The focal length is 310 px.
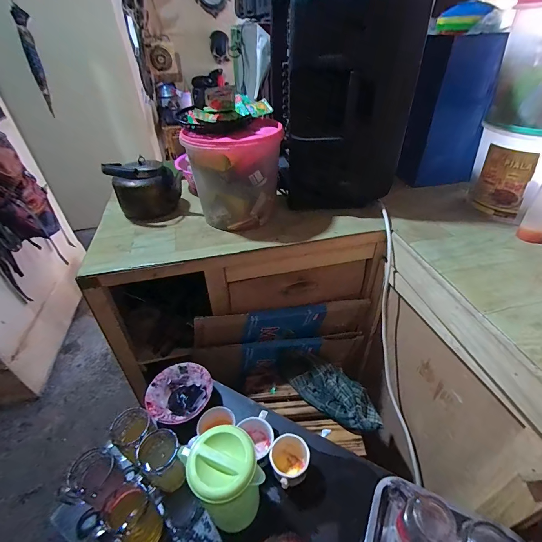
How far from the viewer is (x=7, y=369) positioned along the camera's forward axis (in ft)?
5.45

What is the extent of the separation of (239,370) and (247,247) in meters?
0.39

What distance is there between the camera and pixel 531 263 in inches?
27.54

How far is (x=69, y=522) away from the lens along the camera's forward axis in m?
0.60

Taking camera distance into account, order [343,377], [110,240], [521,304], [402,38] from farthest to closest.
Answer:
1. [343,377]
2. [110,240]
3. [402,38]
4. [521,304]

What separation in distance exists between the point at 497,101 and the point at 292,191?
1.823 ft

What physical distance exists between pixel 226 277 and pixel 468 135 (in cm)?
97.2

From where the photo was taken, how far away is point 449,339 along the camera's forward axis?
0.67 meters

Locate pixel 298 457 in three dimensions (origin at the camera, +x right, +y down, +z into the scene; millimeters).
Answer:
(60, 403, 667)

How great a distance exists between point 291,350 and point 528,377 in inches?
22.63

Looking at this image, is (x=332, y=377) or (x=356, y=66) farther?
(x=332, y=377)

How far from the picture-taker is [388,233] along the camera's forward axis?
0.83m

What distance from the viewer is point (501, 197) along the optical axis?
81.6cm

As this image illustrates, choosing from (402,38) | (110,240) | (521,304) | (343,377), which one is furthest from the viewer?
(343,377)

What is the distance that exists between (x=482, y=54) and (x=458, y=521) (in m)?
1.16

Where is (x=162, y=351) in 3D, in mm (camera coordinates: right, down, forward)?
(-338, 251, 966)

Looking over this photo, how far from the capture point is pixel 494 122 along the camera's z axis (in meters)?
0.79

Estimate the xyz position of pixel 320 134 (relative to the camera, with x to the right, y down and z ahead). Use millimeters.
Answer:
(128, -353, 799)

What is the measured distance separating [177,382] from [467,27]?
50.70 inches

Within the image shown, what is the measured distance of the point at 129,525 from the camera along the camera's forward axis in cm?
49.4

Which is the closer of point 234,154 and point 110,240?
point 234,154

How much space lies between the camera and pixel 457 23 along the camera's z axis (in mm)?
904
